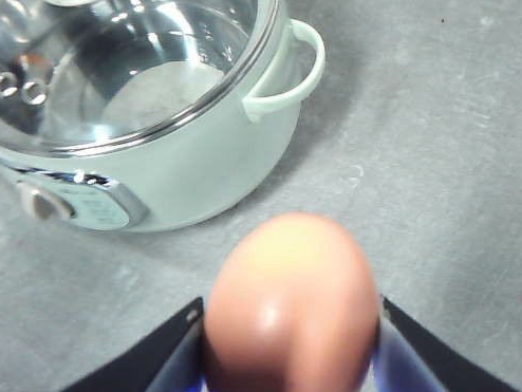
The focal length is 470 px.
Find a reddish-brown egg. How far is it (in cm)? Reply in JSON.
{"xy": [292, 325], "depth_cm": 9.8}
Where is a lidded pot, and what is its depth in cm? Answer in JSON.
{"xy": [134, 92], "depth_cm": 43.1}
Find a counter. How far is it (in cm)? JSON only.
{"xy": [492, 176], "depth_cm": 39.0}
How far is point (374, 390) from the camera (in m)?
0.33
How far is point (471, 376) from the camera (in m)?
0.09
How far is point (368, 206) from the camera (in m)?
0.39
